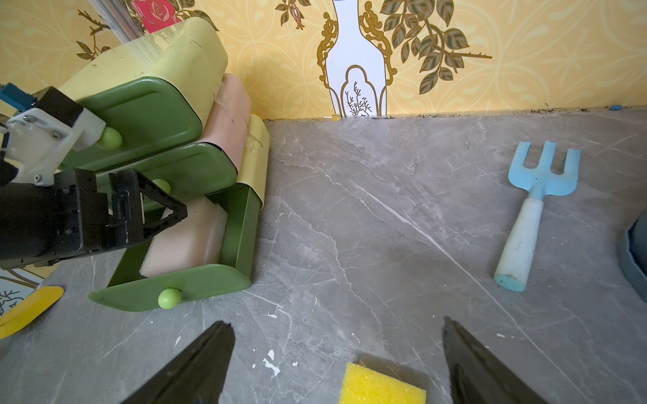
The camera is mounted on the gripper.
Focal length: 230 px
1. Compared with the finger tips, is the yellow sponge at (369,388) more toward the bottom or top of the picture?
The yellow sponge at (369,388) is nearer the bottom of the picture than the finger tips.
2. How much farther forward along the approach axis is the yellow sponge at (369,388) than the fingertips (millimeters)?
Something like 50 mm.
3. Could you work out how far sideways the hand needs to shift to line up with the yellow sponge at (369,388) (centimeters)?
Should be 3.3 cm right.
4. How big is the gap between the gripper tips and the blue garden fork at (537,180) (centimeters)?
Estimated at 31.1 cm.
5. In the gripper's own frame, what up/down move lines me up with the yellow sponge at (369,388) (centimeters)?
Move the gripper 13.8 cm down.
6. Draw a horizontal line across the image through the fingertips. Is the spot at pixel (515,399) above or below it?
The spot at pixel (515,399) appears below the fingertips in the image.
